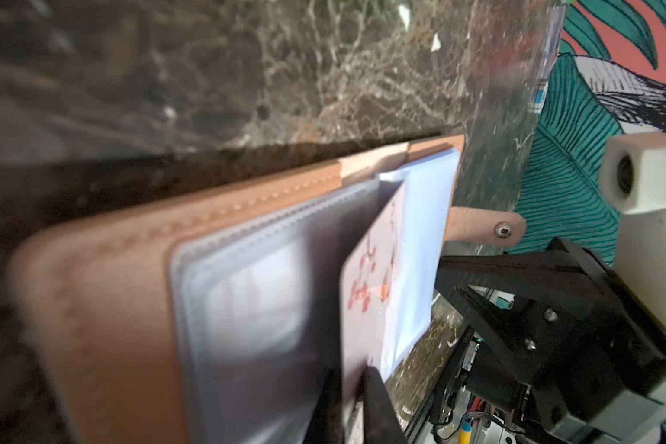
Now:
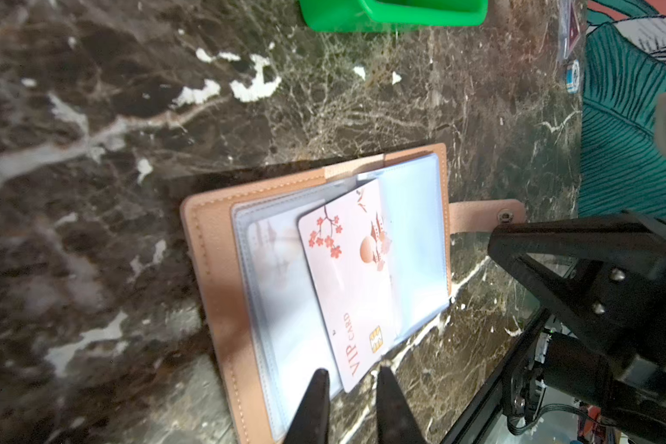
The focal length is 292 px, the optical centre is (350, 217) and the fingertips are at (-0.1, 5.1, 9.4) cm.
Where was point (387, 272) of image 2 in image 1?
[391, 306]
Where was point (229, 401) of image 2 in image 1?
out of view
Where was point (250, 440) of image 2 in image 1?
out of view
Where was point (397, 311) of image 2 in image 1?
[390, 346]
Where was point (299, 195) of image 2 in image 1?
[305, 215]
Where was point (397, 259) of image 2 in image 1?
[402, 290]
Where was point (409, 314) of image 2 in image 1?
[396, 347]
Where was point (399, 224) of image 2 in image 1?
[410, 240]
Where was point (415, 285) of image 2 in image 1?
[409, 316]
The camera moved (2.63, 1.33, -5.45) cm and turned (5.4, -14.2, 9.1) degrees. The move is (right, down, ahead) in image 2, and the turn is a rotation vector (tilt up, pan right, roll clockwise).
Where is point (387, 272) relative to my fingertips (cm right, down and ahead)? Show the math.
Match in image 1: (391, 306)
Lens distortion: small
Without the rotation = (391, 306) rotated by (-5.4, 14.2, -9.1) degrees = (490, 331)
Parallax in x = 490 − 387 = 103 px
Pixels from centre = 490 − 350 = 140 px
Depth = (focal length × move right − pixels from centre × move ahead) ÷ parallax = (292 × 2.63 − 140 × (-5.45)) ÷ 103 = (767.96 − (-763)) ÷ 103 = 1530.96 ÷ 103 = 14.9 cm
Right of the camera = (x − centre x) × depth ÷ focal length = (387 − 350) × 14.9 ÷ 292 = 1.9 cm
Down from the camera = (y − centre y) × depth ÷ focal length = (272 − 217) × 14.9 ÷ 292 = 2.8 cm
From the fingertips = (right, down, depth) − fingertips = (1.9, 2.8, 14.9) − (-0.1, 5.1, 9.4) = (2.0, -2.3, 5.5) cm
If I closed now, would that point be between the fingertips? no
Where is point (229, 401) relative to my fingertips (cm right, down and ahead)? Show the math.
Match in image 1: out of view, so can't triangulate
Depth by eye ≈ 10.9 cm
Right of the camera ≈ -4.5 cm
Down from the camera ≈ 6.5 cm
From the fingertips = (right, down, depth) − fingertips = (-4.5, 6.5, 10.9) − (-0.1, 5.1, 9.4) = (-4.4, 1.4, 1.5) cm
If I closed now, would that point be between the fingertips? no
